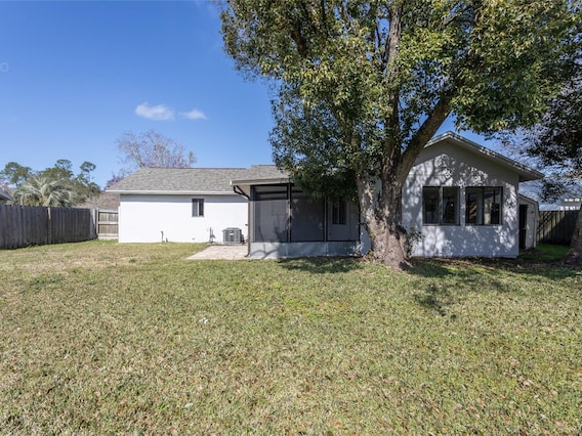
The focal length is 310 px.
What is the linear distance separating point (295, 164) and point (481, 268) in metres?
5.85

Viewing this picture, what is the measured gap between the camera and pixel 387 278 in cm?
647

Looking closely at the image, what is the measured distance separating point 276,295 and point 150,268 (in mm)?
4203

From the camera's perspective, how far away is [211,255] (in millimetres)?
10616

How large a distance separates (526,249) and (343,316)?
518 inches

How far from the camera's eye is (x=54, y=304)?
4.80 meters

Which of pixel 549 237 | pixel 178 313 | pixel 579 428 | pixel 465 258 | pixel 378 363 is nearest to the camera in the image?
pixel 579 428

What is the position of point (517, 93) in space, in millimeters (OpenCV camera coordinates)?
(3730, -2044, 5007)

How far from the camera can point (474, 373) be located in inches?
111

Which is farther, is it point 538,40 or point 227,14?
point 227,14

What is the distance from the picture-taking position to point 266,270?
758 cm

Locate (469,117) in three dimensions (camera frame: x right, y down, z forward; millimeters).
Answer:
(3174, -1789, 5416)

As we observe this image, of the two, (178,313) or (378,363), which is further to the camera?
(178,313)

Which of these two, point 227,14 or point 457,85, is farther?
point 227,14

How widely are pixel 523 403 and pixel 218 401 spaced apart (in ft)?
7.86

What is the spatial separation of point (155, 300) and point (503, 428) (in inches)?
185

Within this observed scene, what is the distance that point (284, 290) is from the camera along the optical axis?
18.6 ft

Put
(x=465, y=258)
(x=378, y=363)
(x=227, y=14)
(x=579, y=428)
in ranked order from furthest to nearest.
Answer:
(x=465, y=258) > (x=227, y=14) > (x=378, y=363) > (x=579, y=428)

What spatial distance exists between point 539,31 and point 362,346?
575 cm

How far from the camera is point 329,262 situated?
28.7ft

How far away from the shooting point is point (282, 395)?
252cm

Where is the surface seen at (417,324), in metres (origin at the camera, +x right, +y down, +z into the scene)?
(1.64, 1.39, 3.97)

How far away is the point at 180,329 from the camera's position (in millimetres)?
3843
